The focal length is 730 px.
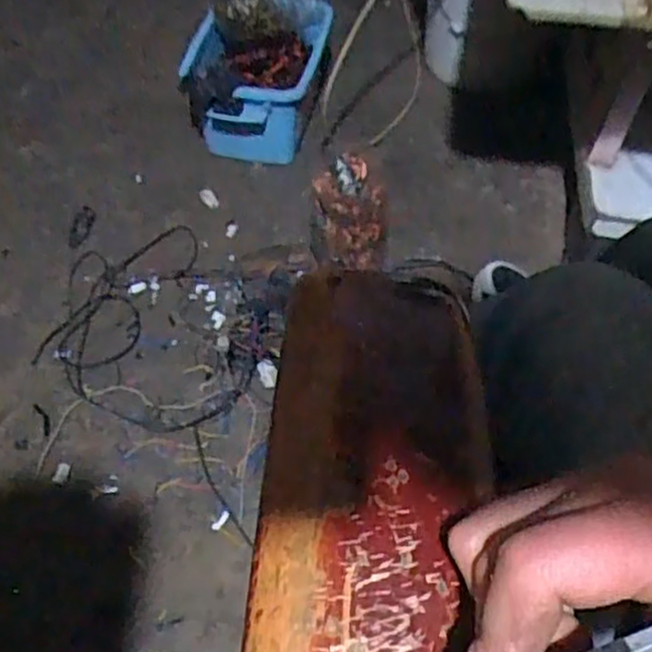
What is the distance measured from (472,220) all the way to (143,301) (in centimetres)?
49.8

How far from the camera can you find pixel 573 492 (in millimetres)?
219

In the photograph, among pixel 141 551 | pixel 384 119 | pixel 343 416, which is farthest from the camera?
pixel 384 119

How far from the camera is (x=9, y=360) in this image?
895 millimetres

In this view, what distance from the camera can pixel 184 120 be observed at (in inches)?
42.80

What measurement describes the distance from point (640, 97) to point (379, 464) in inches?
40.49

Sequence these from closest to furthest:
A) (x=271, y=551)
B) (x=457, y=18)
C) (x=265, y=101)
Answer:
1. (x=271, y=551)
2. (x=265, y=101)
3. (x=457, y=18)

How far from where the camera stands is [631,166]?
3.469 ft

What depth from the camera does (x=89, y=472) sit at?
826 mm

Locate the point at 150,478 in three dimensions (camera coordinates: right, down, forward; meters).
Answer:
(-0.198, 0.172, 0.830)

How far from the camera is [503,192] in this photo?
1148mm

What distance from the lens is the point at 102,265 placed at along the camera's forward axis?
0.953 m

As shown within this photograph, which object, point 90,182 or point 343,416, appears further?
point 90,182

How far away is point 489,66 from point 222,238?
28.55 inches

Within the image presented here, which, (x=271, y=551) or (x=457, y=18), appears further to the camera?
(x=457, y=18)

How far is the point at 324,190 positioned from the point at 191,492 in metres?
0.391

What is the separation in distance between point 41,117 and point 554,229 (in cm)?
76.9

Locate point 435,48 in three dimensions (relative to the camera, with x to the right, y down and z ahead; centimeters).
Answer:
(18.7, -47.3, 122.8)

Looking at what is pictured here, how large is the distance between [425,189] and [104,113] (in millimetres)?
475

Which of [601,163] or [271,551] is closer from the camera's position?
[271,551]

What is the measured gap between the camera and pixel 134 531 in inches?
31.38

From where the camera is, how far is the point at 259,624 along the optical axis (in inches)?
8.98

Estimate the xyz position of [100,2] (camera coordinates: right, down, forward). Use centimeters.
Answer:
(-31.3, -44.9, 100.6)
